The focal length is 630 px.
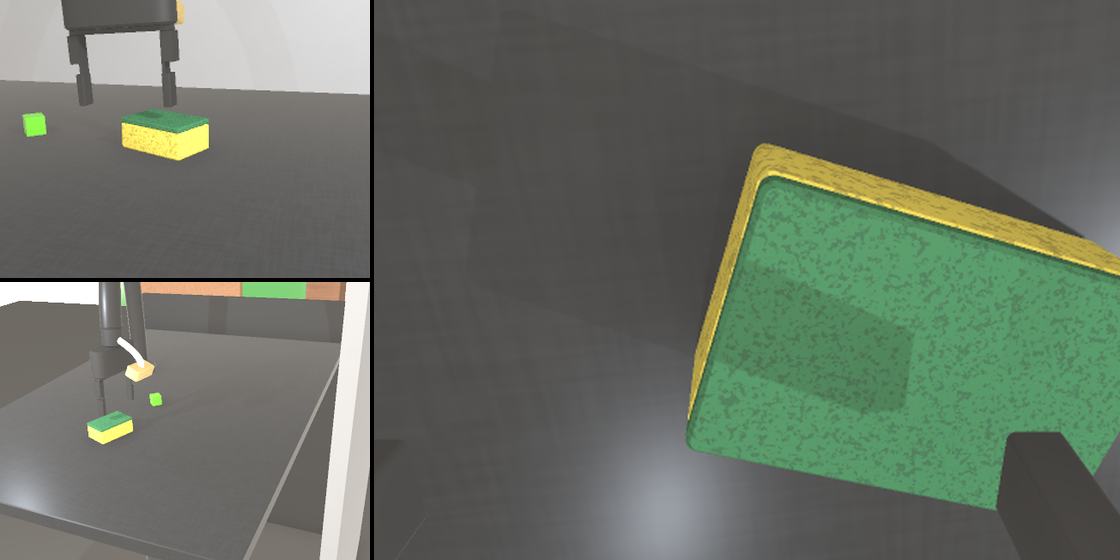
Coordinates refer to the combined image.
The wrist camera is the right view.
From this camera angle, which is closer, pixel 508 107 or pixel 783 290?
pixel 783 290

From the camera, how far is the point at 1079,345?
0.11 m

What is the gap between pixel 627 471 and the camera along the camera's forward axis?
0.17m

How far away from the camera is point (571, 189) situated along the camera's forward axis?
0.14 metres

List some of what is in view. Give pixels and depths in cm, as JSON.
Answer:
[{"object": "sponge", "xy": [912, 335], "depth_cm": 11.3}]

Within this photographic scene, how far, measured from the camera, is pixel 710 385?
11.6cm

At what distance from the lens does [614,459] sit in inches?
6.52

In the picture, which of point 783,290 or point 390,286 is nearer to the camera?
point 783,290

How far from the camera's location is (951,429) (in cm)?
12.1

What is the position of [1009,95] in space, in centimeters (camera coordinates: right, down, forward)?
(5.7, -4.0, 13.1)

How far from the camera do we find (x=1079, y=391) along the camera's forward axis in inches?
4.65

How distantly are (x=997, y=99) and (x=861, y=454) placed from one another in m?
0.08

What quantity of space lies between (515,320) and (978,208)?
0.356 ft

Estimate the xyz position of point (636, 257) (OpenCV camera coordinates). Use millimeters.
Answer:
(-25, -5, 144)

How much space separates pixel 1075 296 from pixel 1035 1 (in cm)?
6.2

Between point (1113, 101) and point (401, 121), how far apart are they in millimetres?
150

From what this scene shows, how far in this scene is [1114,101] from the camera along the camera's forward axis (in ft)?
0.43
